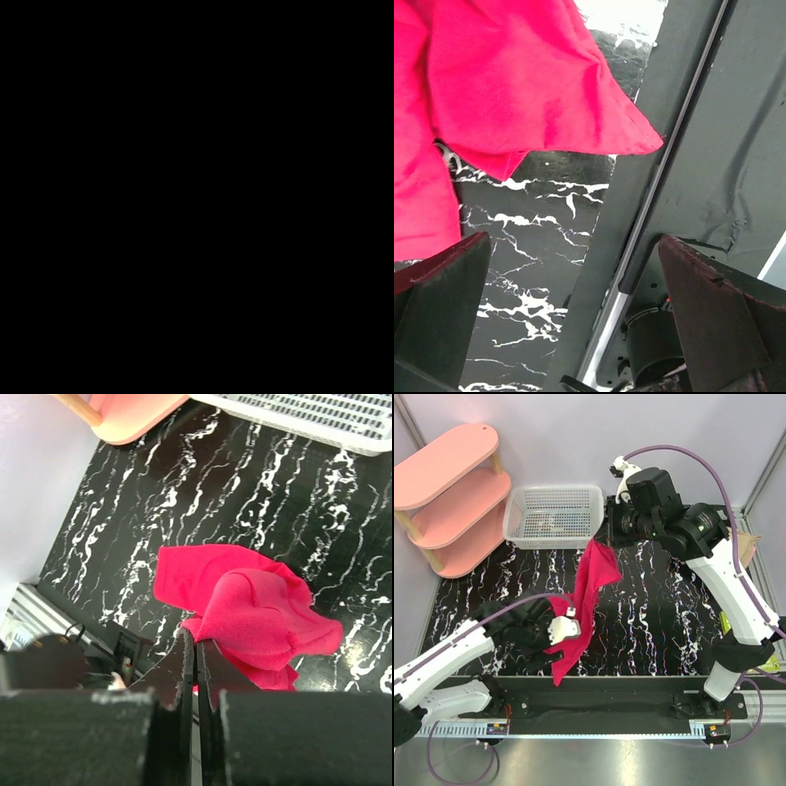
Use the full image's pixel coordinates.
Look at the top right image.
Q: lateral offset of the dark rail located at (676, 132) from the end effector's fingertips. 77 millimeters to the right
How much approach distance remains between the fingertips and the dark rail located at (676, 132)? around 118 millimeters
